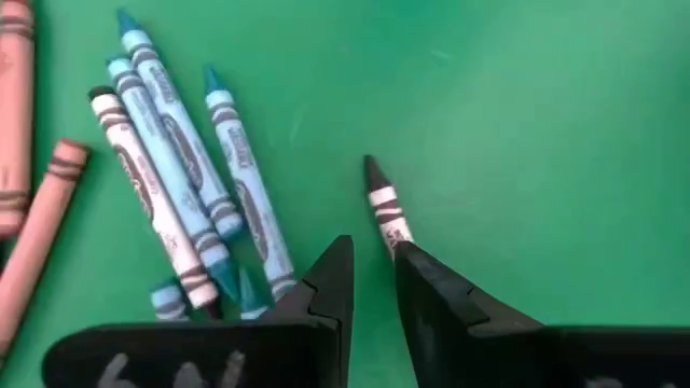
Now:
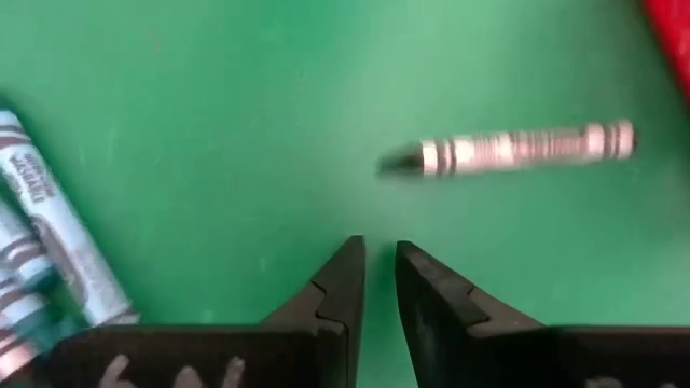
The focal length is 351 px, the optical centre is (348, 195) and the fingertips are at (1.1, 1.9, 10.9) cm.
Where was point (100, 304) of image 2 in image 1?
[277, 261]
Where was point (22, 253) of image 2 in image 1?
[222, 209]
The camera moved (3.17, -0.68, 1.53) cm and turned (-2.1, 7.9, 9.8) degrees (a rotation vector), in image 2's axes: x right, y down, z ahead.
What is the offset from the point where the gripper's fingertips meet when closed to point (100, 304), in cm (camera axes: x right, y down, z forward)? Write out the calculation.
Match in image 1: (277, 261)
Lens distortion: small
With the camera's turn undone = (277, 261) rotated by (2.1, -7.9, -9.8) degrees = (238, 266)
Disparity in x = 238 - 100 = 138 px
Pixels from centre = 238 - 348 = -110 px
Depth = (focal length × move right - pixels from centre × move ahead) / disparity = (351 × 3.17 - (-110) × 1.53) / 138 = (1112.67 - (-168.3)) / 138 = 1280.97 / 138 = 9.3 cm
Right of the camera = (x - centre x) × depth / focal length = (100 - 348) × 9.3 / 351 = -6.6 cm
Down from the camera = (y - centre y) × depth / focal length = (304 - 195) × 9.3 / 351 = 2.9 cm
From the fingertips = (right, down, depth) - fingertips = (-6.6, 2.9, 9.3) - (1.1, 1.9, 10.9) = (-7.7, 1.0, -1.6) cm
Is that point where the fingertips would close? no
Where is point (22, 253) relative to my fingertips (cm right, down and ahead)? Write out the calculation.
Match in image 1: (222, 209)
Lens distortion: small
With the camera's turn undone = (222, 209) rotated by (2.1, -7.9, -9.8) degrees = (168, 223)
Disparity in x = 168 - 22 = 146 px
Pixels from centre = 168 - 348 = -180 px
Depth = (focal length × move right - pixels from centre × move ahead) / disparity = (351 × 3.17 - (-180) × 1.53) / 146 = (1112.67 - (-275.4)) / 146 = 1388.07 / 146 = 9.5 cm
Right of the camera = (x - centre x) × depth / focal length = (22 - 348) × 9.5 / 351 = -8.8 cm
Down from the camera = (y - centre y) × depth / focal length = (253 - 195) × 9.5 / 351 = 1.6 cm
From the fingertips = (right, down, depth) - fingertips = (-8.8, 1.6, 9.5) - (1.1, 1.9, 10.9) = (-9.9, -0.3, -1.4) cm
Is that point where the fingertips would close? no
